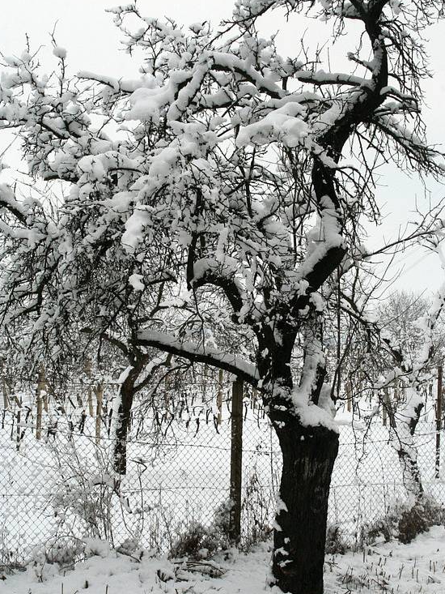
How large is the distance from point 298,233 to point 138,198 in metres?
2.11

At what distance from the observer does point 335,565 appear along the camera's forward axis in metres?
5.14

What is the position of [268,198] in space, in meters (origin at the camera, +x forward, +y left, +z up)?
(4.55, -0.42, 0.89)

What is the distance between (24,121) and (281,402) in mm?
3229

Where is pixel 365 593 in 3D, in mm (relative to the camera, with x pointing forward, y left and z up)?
(4471, -1292, -2678)

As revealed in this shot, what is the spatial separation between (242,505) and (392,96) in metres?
4.44

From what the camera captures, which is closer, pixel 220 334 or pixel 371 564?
pixel 371 564

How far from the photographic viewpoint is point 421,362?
7937 millimetres

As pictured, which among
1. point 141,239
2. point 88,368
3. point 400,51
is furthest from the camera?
point 88,368

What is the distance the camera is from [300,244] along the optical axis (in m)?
4.47

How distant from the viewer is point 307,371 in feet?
15.0

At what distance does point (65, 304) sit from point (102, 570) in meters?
2.41

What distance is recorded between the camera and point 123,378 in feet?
33.9

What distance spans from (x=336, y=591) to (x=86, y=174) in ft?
13.5

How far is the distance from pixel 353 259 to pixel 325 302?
0.59 m

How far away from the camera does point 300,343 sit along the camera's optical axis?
5.30 m

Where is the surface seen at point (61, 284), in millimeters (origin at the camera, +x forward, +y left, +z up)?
(4061, 1305, 98)

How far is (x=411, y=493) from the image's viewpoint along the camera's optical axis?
6.97 m

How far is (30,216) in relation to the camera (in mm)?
4264

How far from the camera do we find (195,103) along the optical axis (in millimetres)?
4077

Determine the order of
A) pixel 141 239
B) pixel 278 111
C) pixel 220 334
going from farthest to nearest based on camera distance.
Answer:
pixel 220 334 > pixel 278 111 > pixel 141 239

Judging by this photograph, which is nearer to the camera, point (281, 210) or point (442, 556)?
point (281, 210)

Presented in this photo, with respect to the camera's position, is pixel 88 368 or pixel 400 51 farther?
pixel 88 368
